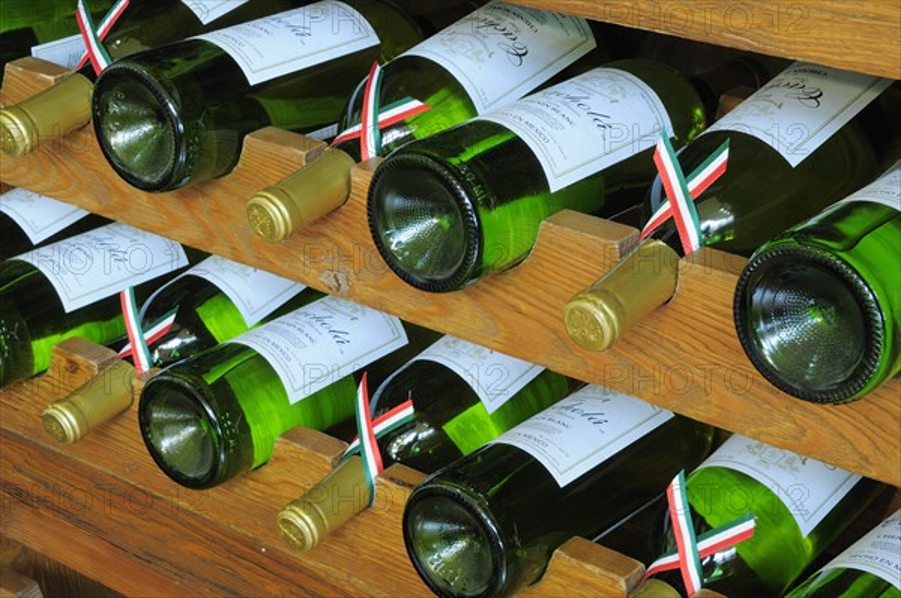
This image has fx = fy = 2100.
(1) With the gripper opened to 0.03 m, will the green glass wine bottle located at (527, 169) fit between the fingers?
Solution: Nope.
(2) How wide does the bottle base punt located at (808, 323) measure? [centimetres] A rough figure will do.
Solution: 7 cm.
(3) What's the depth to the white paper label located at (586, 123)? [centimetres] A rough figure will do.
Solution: 116 cm.
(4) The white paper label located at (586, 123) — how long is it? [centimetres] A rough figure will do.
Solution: 10 cm.
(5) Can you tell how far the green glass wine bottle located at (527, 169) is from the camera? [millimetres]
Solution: 1148 mm.
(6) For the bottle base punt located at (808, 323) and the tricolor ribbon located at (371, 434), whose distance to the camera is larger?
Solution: The tricolor ribbon.
